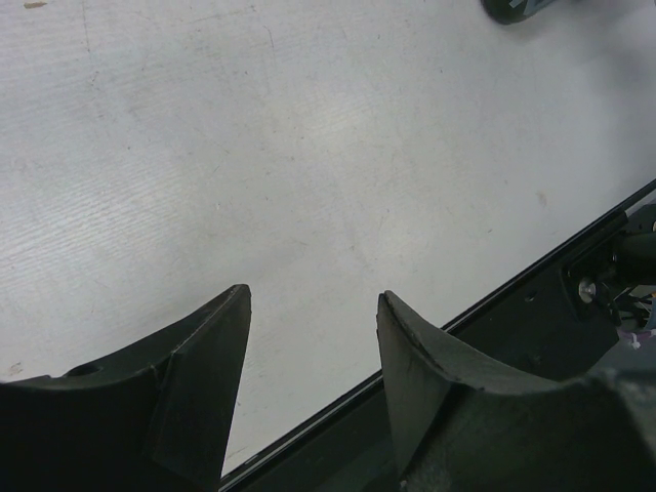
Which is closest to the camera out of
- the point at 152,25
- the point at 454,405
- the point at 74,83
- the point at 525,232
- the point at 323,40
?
the point at 454,405

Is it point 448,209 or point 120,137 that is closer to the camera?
point 120,137

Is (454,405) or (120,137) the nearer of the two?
(454,405)

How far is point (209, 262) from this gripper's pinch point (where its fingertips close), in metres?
0.167

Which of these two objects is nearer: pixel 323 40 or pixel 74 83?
pixel 74 83

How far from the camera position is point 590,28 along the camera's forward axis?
19.07 inches

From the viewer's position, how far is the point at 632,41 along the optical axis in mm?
517

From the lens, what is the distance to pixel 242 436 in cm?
30.1

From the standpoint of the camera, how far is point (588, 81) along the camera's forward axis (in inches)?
18.89

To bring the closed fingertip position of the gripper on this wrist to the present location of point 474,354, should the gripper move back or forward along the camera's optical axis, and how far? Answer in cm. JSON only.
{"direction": "back", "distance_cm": 6.3}

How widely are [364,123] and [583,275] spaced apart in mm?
313

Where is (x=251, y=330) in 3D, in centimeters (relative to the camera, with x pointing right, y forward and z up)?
(-5.6, 30.7, -6.1)

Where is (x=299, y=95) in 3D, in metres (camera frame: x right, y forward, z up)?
(-0.021, 0.330, 0.127)

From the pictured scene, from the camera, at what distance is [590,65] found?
48.2 centimetres

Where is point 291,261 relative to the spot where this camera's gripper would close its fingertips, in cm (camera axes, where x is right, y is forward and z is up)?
(-2.2, 17.2, 0.8)

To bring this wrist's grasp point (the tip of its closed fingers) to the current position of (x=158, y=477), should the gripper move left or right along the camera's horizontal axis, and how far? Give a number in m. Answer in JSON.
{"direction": "left", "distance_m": 0.027}

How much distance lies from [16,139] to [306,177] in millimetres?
196

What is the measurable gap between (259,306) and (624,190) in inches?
19.06

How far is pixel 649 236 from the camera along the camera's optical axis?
0.453m

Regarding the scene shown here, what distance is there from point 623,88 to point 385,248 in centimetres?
41.2

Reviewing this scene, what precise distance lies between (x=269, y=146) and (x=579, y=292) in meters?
0.381

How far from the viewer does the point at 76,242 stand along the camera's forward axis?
262mm

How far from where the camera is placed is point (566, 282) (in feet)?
1.477

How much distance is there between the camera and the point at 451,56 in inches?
15.59

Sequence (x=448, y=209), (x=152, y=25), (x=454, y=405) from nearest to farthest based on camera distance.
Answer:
(x=454, y=405) < (x=152, y=25) < (x=448, y=209)

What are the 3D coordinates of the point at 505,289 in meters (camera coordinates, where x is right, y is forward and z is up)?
(0.187, 0.416, -0.040)

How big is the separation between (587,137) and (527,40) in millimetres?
138
